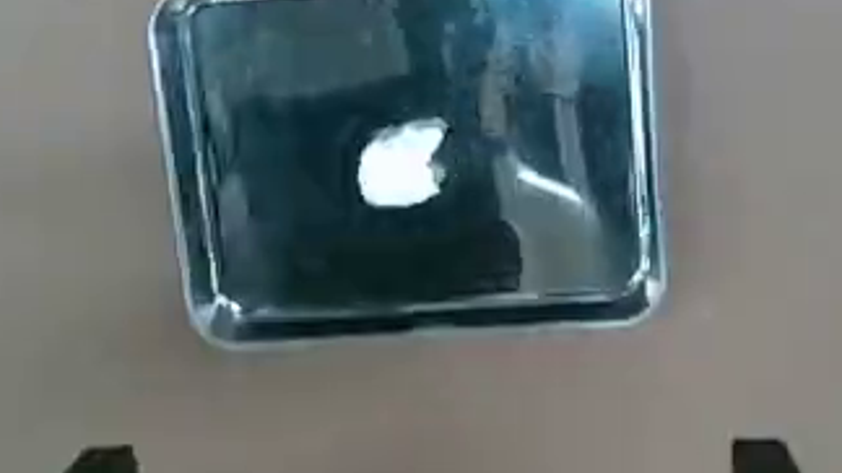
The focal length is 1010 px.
Gripper needs to go left or right to reach the tray at (409, 144)? -> Left
How far does the arm still need to advance before the fingertips are even with the tray at (409, 144)? Report lengths in inches. -> Approx. 15.6 inches
